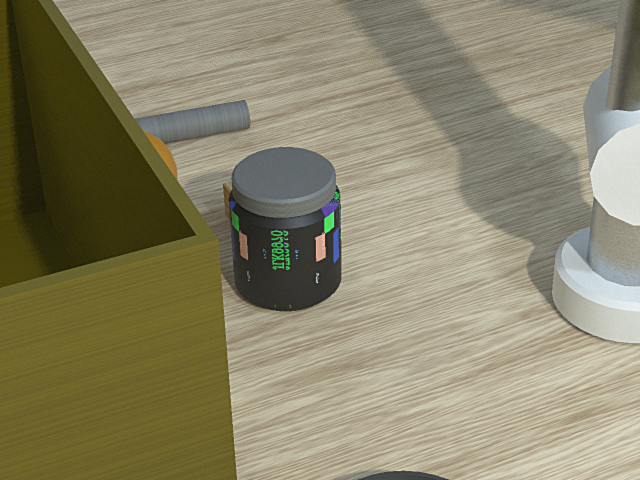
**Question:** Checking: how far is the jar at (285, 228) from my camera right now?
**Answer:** 0.892 meters.

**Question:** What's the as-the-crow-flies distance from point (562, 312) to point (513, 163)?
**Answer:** 0.204 meters.

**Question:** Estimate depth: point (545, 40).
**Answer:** 1.271 meters.

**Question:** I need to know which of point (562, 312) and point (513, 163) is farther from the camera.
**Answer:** Point (513, 163).

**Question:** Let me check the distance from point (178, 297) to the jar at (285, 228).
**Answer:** 0.260 meters.

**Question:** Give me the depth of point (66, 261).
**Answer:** 0.989 meters.

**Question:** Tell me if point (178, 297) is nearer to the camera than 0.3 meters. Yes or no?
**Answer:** No.

